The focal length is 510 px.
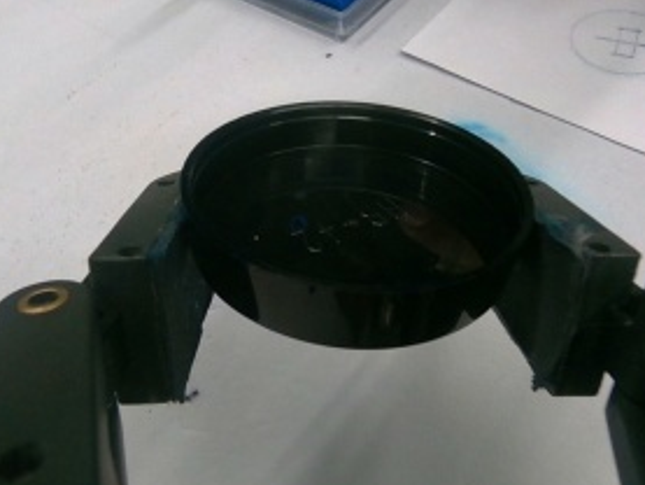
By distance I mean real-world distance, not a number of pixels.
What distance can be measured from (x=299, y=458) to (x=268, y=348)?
0.032m

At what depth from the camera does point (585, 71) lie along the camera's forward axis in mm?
197

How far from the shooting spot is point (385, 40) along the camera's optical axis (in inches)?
8.51

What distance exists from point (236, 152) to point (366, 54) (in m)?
0.128

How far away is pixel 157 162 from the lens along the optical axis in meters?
0.191

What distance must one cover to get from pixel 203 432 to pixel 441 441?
0.064m

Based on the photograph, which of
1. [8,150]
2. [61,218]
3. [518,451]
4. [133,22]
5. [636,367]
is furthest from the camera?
[133,22]

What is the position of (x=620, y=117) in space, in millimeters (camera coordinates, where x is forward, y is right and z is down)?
(183, 108, -45)

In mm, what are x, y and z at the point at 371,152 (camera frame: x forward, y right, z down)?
(113, 11, -20)

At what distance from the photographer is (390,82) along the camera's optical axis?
0.203 m

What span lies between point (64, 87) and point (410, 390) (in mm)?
191

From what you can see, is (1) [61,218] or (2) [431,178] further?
(1) [61,218]

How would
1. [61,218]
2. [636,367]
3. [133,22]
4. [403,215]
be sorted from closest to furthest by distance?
[636,367] < [403,215] < [61,218] < [133,22]

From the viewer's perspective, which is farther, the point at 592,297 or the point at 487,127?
the point at 487,127

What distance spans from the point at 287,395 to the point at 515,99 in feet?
0.452

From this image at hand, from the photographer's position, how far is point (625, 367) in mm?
75

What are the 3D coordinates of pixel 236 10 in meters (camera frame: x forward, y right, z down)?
(0.236, -0.041, -0.109)

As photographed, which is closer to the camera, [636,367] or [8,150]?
[636,367]

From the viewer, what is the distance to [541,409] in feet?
0.443

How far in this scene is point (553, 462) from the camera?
0.421ft

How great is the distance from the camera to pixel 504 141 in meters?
0.183

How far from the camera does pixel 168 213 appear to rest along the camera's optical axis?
87 millimetres

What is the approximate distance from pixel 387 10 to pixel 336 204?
0.154m
